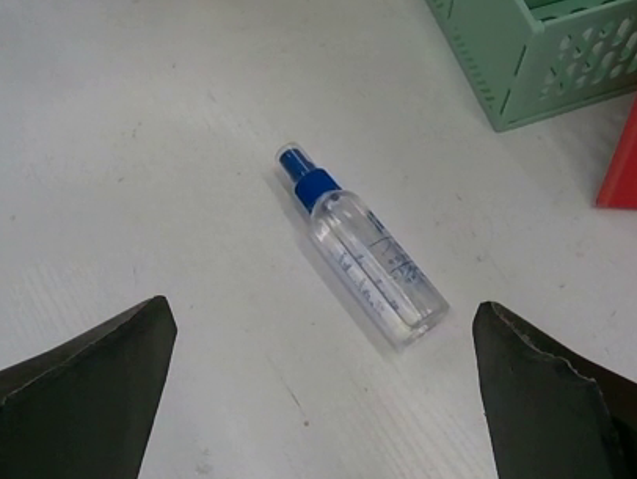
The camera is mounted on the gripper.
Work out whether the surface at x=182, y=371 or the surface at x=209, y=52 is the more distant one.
surface at x=209, y=52
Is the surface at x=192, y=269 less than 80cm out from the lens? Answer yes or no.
Yes.
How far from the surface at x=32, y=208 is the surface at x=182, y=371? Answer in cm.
14.1
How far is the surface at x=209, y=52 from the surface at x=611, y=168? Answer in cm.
26.4
